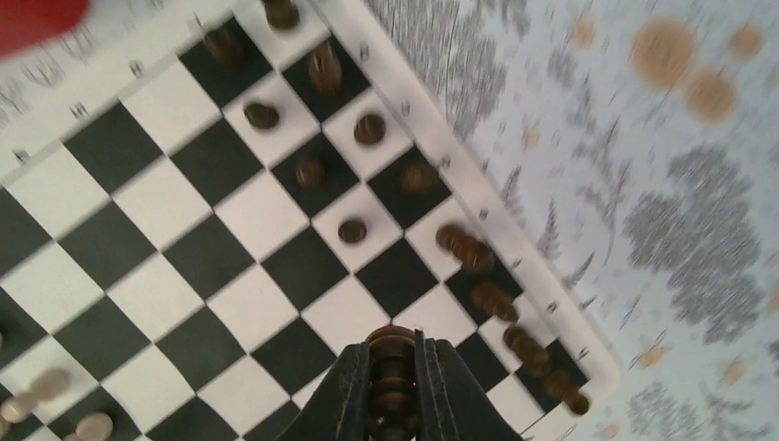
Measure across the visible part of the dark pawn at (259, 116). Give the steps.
Actual span: about 1.8 cm
Edge pixels: (244, 111), (278, 122)
Apparent span = sqrt((278 - 244)^2 + (122 - 111)^2) = 36 px
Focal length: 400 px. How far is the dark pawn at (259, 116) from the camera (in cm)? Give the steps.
Depth = focal length * actual span / apparent span = 400 * 1.8 / 36 = 20.0 cm
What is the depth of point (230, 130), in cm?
21.0
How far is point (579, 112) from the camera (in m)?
0.23
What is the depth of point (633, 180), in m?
0.24
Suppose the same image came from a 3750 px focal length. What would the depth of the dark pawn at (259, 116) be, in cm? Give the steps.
Depth = focal length * actual span / apparent span = 3750 * 1.8 / 36 = 187.5 cm
